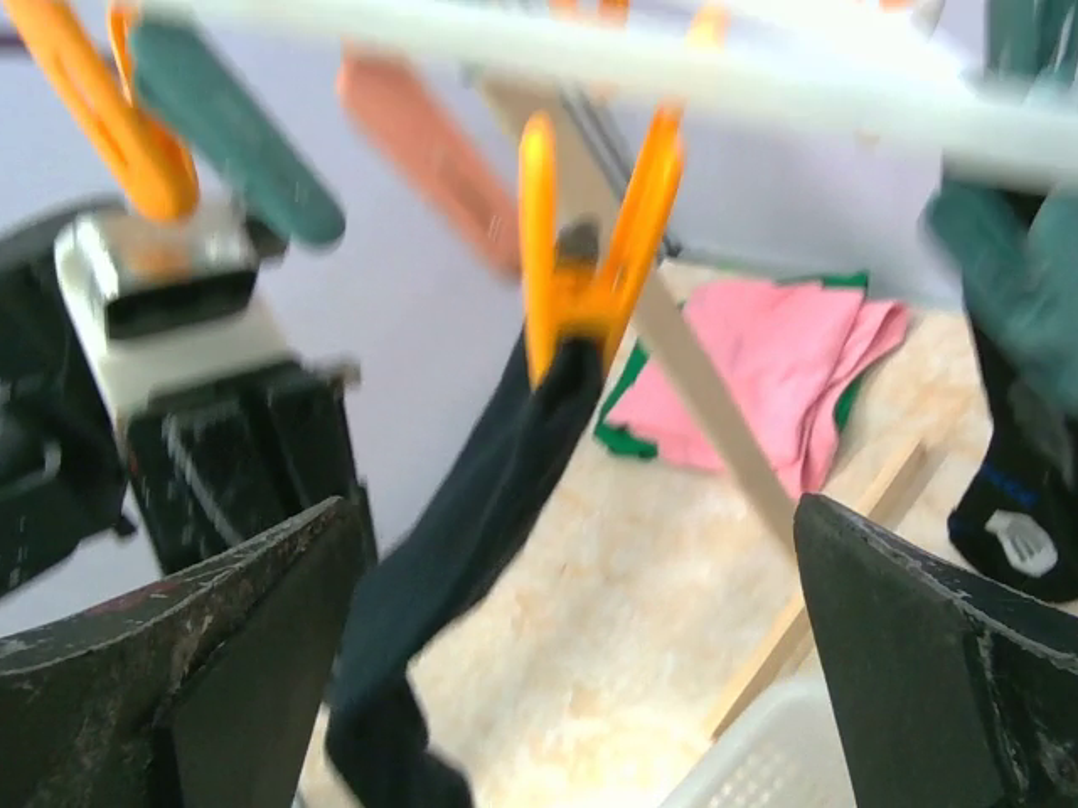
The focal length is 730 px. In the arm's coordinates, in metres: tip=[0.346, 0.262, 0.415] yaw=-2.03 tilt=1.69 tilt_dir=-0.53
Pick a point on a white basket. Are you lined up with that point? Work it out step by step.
White basket: pixel (772, 766)
Going straight down, the gripper lands: below the image
Gap right in the image ≈ -0.052 m
Gap up in the image ≈ 0.072 m
Image right, in the arm's axes = (cos(yaw), sin(yaw)) = (cos(-2.03), sin(-2.03)) = (-0.443, -0.896)
Image up, in the arm's axes = (-sin(yaw), cos(yaw)) = (0.896, -0.443)
Move = gap right * image right + gap up * image up = -0.052 * (-0.443, -0.896) + 0.072 * (0.896, -0.443) = (0.088, 0.015) m
New position = tip + move = (0.346, 0.262) + (0.088, 0.015) = (0.434, 0.277) m
Distance to move = sqrt(0.088^2 + 0.015^2) = 0.089 m
Lined up (within 0.02 m)? 0.089 >= 0.02, so no
